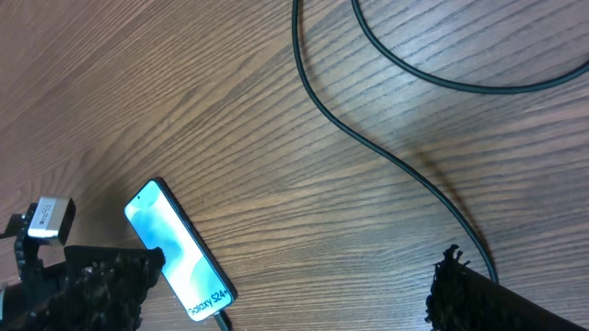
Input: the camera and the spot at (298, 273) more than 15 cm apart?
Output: yes
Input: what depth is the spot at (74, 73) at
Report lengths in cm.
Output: about 35 cm
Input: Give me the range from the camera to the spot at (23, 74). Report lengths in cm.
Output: about 39 cm
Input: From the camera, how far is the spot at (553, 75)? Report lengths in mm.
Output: about 183 mm
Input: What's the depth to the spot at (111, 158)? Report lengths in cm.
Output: about 35 cm
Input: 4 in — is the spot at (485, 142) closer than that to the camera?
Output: no
